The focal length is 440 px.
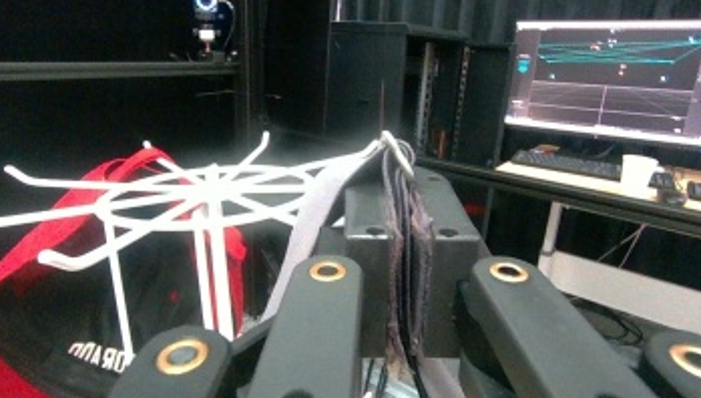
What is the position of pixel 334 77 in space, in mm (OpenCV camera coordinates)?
(-62, -467, 1660)

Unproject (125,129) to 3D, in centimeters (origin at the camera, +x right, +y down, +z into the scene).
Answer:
(-64.8, -20.0, 124.3)

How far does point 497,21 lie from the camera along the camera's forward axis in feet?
5.992

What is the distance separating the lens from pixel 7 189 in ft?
3.441

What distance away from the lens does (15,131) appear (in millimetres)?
1025

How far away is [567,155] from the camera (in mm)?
1416

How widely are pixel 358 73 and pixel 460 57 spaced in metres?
0.584

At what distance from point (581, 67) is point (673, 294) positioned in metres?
0.777

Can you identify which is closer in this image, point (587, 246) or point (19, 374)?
point (19, 374)

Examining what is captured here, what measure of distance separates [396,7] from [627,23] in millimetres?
1074

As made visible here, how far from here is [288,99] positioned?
1.472 metres

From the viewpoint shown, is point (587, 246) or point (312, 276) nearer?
point (312, 276)

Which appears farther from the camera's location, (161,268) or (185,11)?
(185,11)

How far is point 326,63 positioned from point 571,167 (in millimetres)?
797

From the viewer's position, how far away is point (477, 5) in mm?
1859

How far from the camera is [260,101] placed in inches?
59.63

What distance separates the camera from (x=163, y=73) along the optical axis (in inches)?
48.69
